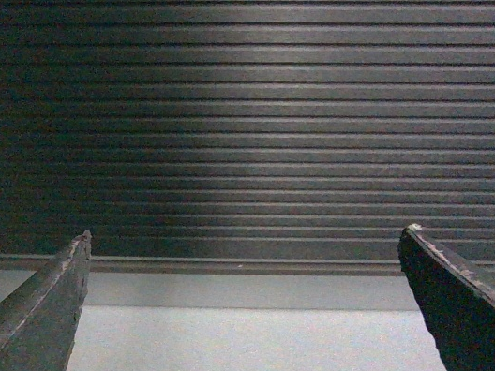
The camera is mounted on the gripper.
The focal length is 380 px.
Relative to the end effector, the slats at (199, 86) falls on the left.
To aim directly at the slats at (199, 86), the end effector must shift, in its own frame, down.
